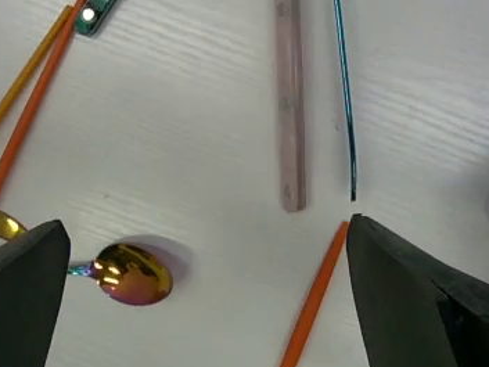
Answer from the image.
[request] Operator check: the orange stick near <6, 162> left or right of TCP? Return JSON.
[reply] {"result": "left"}
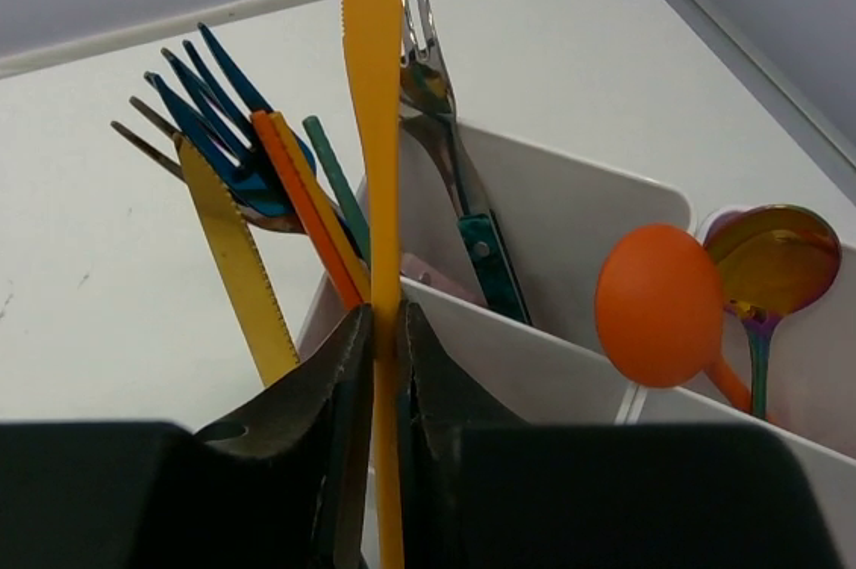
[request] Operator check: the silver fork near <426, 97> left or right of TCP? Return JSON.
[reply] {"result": "right"}
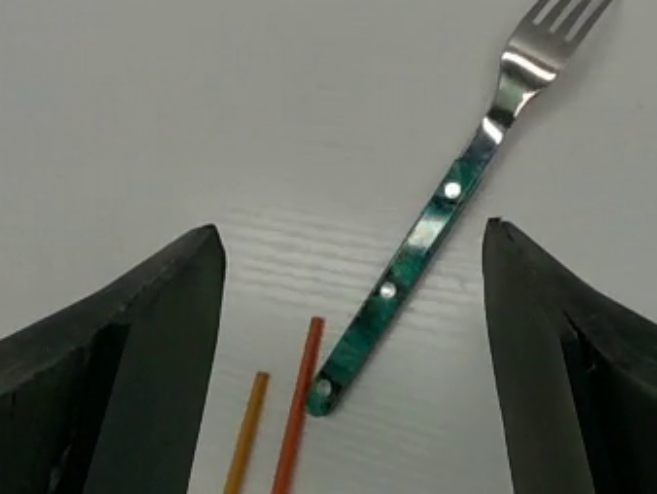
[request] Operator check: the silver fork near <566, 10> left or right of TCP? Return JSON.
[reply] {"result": "right"}
